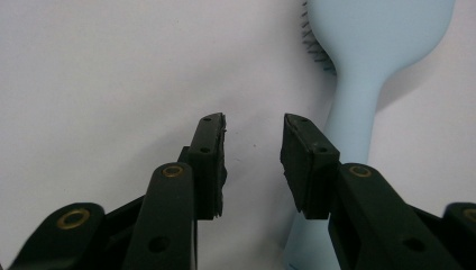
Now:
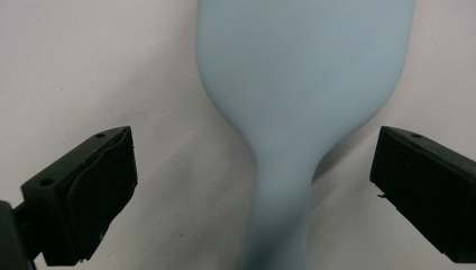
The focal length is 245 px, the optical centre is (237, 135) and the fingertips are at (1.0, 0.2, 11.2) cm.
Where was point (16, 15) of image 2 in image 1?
out of view
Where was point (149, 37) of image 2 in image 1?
out of view
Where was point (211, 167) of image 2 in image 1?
[287, 96]
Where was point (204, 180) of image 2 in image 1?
[279, 107]
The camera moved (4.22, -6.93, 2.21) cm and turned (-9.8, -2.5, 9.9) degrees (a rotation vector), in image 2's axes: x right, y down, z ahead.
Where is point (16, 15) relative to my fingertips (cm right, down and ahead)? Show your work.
Same point in image 1: out of view, so can't triangulate
Estimated depth: about 12.5 cm
Right of the camera = (x - centre x) * depth / focal length = (16 - 237) * 12.5 / 245 = -11.3 cm
Down from the camera = (y - centre y) * depth / focal length = (15 - 135) * 12.5 / 245 = -6.1 cm
Offset = (right, down, depth) - fingertips = (-11.3, -6.1, 12.5) - (1.0, 0.2, 11.2) = (-12.3, -6.3, 1.3) cm
Would closing now pinch that exact spot? no
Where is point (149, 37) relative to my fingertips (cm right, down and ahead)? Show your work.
Same point in image 1: out of view, so can't triangulate
Estimated depth: about 12.0 cm
Right of the camera = (x - centre x) * depth / focal length = (149 - 237) * 12.0 / 245 = -4.3 cm
Down from the camera = (y - centre y) * depth / focal length = (37 - 135) * 12.0 / 245 = -4.8 cm
Offset = (right, down, depth) - fingertips = (-4.3, -4.8, 12.0) - (1.0, 0.2, 11.2) = (-5.3, -5.0, 0.8) cm
Would closing now pinch that exact spot? no
